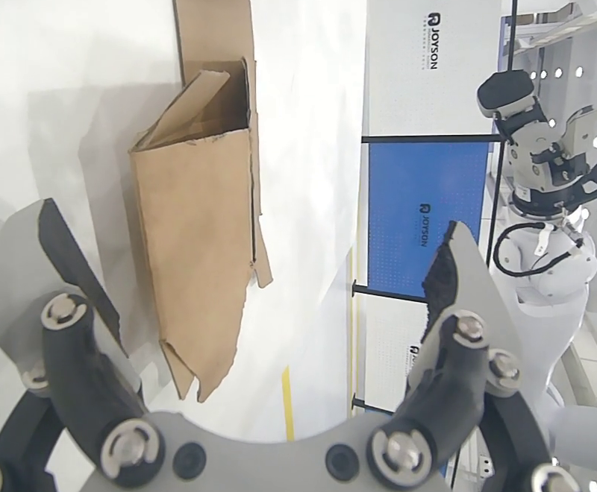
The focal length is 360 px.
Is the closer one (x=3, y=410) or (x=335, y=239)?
(x=3, y=410)

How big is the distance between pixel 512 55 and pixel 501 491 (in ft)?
10.257

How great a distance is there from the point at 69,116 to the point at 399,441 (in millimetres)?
143

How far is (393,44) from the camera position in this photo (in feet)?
8.849

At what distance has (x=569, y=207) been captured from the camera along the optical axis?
1.307 feet

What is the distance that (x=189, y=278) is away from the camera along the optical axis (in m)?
0.160

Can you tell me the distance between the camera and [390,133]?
299.1 cm

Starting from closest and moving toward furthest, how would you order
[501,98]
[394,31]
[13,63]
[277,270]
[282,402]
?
[13,63]
[277,270]
[501,98]
[282,402]
[394,31]

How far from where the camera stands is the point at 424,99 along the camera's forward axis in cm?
277.6

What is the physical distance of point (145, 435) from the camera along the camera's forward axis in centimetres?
6.0

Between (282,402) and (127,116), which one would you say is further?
(282,402)

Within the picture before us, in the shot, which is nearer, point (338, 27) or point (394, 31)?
point (338, 27)

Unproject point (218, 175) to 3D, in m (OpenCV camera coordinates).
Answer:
(-0.038, -0.033, 0.163)

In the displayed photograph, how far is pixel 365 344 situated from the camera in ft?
12.955

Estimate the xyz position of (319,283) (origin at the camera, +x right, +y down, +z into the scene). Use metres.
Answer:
(0.028, 0.052, 0.515)

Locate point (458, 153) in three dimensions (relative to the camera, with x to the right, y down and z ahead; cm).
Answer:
(126.3, -72.6, 283.5)

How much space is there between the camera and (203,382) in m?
0.190

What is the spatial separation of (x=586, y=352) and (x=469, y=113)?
4428mm

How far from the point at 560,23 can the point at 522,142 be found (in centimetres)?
652.7

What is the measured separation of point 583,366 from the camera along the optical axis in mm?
5044

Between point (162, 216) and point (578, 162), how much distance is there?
0.410m

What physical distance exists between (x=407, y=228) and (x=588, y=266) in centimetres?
285.0

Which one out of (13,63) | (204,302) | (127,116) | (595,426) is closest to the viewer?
(13,63)
